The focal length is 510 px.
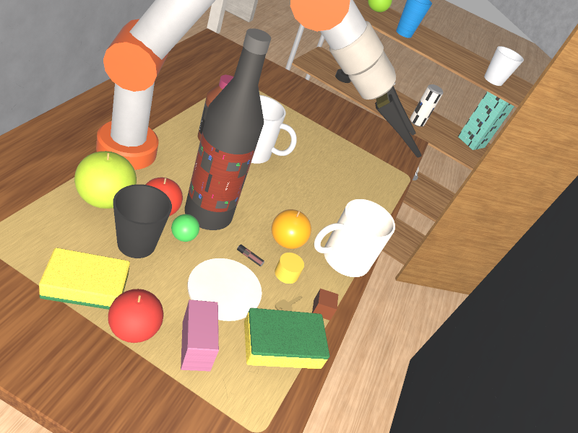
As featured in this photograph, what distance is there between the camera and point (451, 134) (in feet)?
5.64

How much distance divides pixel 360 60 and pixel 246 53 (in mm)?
159

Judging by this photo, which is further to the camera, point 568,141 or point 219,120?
point 568,141

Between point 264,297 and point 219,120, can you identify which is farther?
point 264,297

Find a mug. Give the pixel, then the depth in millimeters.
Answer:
(353,243), 747 millimeters

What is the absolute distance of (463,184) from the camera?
1537 mm

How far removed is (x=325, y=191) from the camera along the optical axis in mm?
924

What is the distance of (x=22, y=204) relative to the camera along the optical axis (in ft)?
2.29

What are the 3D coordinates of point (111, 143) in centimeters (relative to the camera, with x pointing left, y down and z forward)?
(27.5, -11.4, 78.8)

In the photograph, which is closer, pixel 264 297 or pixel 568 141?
pixel 264 297

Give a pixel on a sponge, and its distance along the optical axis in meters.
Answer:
[285,338], 0.637 meters

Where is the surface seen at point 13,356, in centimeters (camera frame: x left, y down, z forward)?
(30.0, 15.2, 55.4)

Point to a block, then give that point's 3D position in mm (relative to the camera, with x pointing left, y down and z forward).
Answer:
(325, 304), at (-50, 121, 701)

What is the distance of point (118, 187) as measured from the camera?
27.40 inches

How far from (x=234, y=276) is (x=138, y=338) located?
17.6 cm

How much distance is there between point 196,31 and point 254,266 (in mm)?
2292

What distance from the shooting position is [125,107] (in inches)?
29.37

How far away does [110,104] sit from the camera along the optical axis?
0.91m

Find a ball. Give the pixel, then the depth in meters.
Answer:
(185, 227), 0.712 meters

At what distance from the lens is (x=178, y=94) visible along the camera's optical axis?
3.285 ft

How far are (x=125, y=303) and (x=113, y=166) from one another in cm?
21.3
